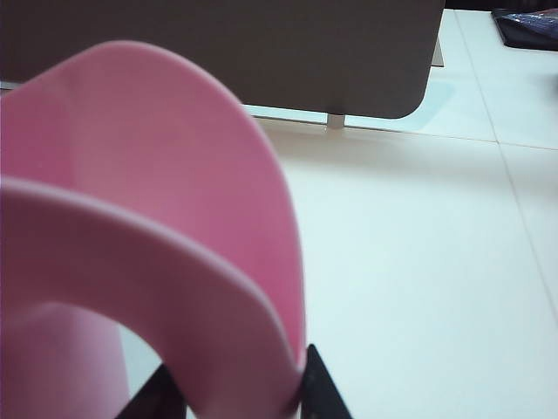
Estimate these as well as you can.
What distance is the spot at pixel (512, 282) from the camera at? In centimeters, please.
About 32 cm from the camera.
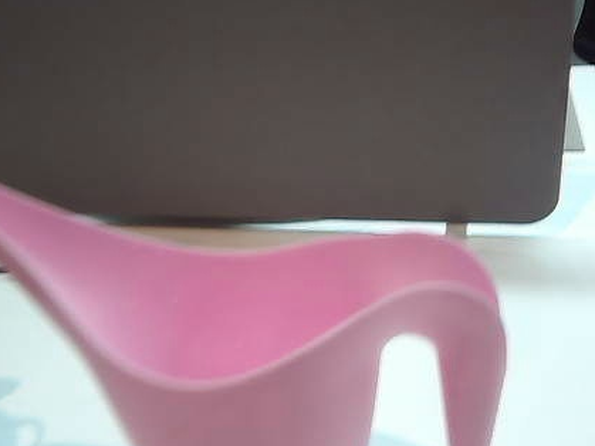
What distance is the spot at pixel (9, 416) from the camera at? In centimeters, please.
About 55 cm from the camera.
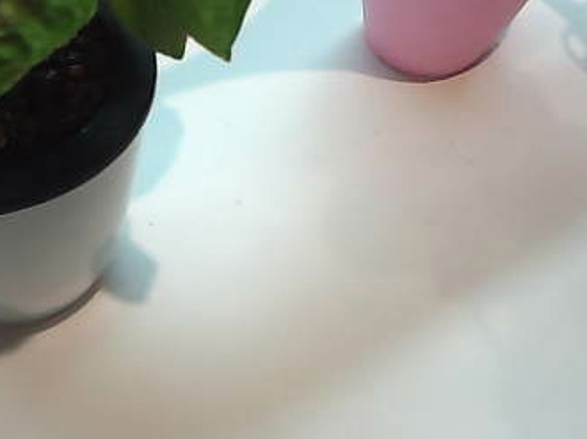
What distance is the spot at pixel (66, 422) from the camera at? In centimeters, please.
About 35 cm from the camera.
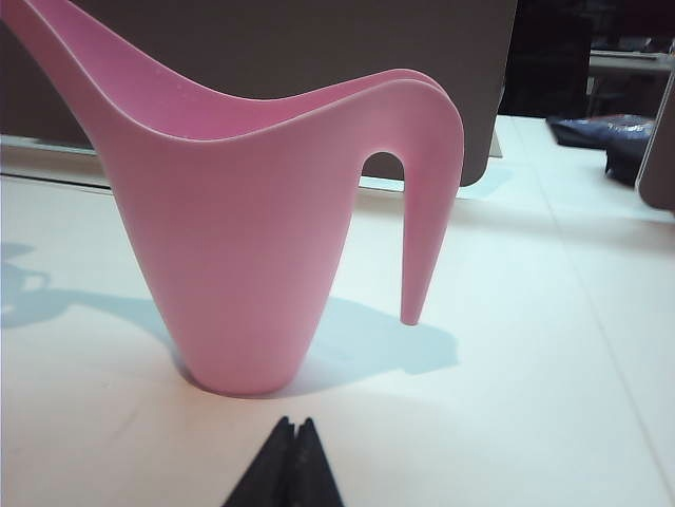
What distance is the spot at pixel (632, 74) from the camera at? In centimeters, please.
About 331 cm from the camera.
